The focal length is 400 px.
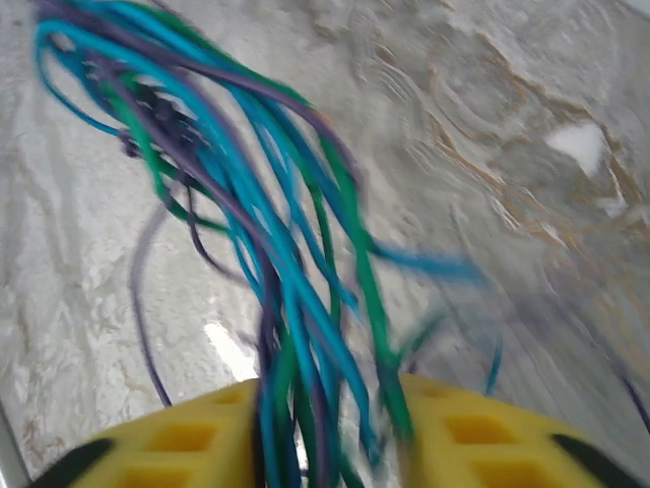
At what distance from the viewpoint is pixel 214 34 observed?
22.6 centimetres

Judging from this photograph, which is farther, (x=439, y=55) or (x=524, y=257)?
(x=439, y=55)

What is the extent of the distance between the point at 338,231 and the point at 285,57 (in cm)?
10.0

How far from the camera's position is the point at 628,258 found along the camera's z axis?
0.14 m

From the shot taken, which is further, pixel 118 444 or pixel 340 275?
pixel 340 275

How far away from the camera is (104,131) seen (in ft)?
0.77

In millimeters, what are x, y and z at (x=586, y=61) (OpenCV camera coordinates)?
(106, -74, 160)

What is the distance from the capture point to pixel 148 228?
0.21 meters

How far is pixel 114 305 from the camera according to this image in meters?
0.20

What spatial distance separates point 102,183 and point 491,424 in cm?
23.3

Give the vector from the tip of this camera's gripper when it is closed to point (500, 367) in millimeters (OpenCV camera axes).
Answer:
(63, 10, 52)

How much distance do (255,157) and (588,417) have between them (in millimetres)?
174

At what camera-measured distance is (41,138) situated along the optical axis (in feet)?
0.83

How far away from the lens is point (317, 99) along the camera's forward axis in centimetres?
19.5

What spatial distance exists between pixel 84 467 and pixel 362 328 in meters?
0.12

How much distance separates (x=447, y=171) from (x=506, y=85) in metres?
0.04

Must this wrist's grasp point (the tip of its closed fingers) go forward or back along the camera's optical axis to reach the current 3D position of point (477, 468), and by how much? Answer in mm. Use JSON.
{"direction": "back", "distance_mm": 36}

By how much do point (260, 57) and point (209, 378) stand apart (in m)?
0.17

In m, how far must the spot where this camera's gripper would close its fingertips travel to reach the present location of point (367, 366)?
0.07

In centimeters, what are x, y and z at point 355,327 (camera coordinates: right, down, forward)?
(1.2, 3.4, 16.4)

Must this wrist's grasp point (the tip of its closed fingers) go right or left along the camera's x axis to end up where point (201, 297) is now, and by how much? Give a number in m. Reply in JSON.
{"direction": "left", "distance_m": 0.061}

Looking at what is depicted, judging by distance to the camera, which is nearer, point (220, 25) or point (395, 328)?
point (395, 328)

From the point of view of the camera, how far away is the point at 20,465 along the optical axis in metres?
0.20

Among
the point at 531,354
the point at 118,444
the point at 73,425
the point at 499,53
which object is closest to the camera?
the point at 118,444

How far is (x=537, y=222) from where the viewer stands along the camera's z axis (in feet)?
0.50

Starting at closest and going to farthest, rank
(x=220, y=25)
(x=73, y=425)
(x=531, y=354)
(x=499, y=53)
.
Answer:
(x=531, y=354), (x=499, y=53), (x=73, y=425), (x=220, y=25)

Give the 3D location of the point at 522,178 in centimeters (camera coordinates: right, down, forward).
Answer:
(7.8, -2.6, 15.7)
